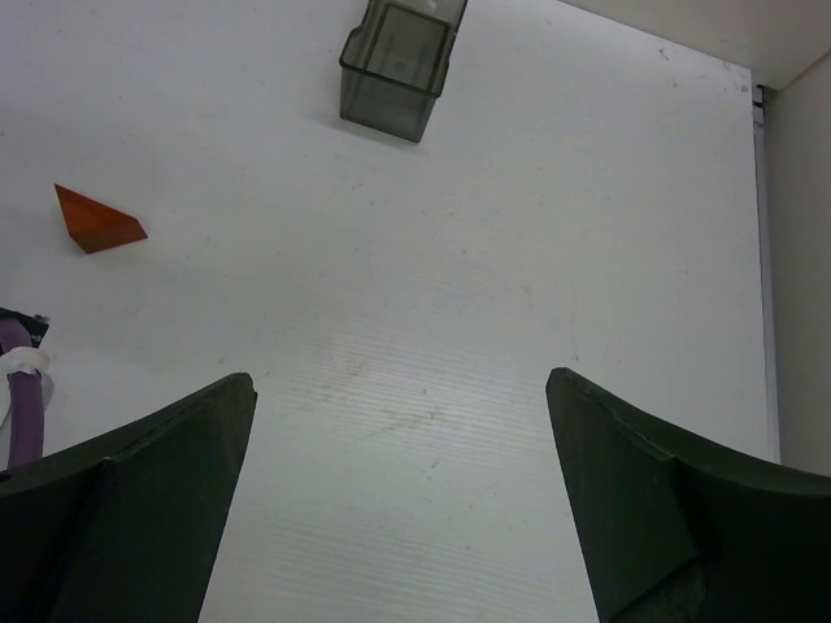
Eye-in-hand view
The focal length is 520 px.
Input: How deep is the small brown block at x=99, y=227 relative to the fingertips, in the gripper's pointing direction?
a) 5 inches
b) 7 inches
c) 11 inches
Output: b) 7 inches
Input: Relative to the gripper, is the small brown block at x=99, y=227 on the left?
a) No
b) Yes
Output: b) Yes
